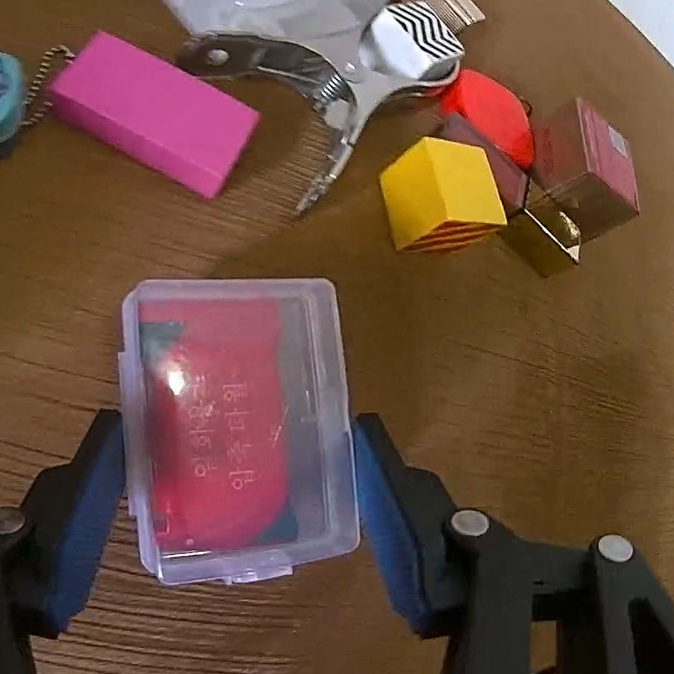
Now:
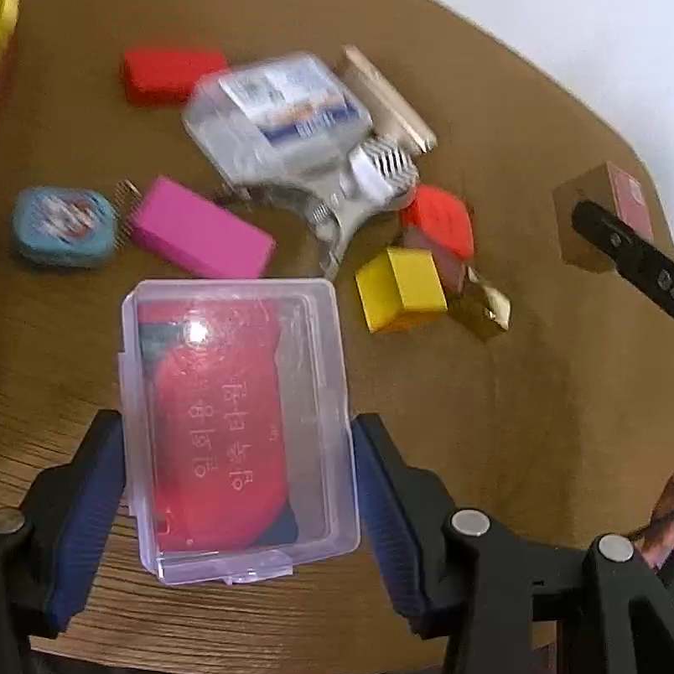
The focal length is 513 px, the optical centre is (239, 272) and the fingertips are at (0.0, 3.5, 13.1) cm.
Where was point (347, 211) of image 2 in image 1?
[368, 87]
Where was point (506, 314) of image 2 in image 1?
[576, 246]
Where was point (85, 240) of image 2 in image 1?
out of view
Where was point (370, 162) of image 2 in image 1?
[400, 28]
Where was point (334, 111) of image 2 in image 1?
out of view
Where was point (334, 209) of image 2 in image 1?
[350, 82]
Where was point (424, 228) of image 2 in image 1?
[473, 121]
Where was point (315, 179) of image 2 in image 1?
[323, 44]
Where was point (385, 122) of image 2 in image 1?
out of view
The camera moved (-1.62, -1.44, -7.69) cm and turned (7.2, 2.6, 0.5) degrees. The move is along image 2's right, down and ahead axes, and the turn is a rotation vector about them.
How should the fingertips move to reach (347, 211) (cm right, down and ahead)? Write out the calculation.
In image 1: (368, 87)
Lens distortion: too large to triangulate
Depth by eye ≈ 27.0 cm
Right of the camera = (x − centre x) × depth / focal length = (347 − 239) × 27.0 / 513 = 5.7 cm
Down from the camera = (y − centre y) × depth / focal length = (211 − 272) × 27.0 / 513 = -3.2 cm
Offset = (right, down, depth) − fingertips = (5.7, -3.2, 27.0) − (0.0, 3.5, 13.1) = (5.7, -6.7, 13.9) cm
Would the fingertips close on that exact spot? no
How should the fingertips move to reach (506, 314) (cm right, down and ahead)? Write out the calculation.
In image 1: (576, 246)
Lens distortion: too large to triangulate
Depth by eye ≈ 29.3 cm
Right of the camera ≈ 16.9 cm
Down from the camera ≈ 2.7 cm
Offset = (right, down, depth) − fingertips = (16.9, 2.7, 29.3) − (0.0, 3.5, 13.1) = (16.9, -0.8, 16.2) cm
Would the fingertips close on that exact spot? no
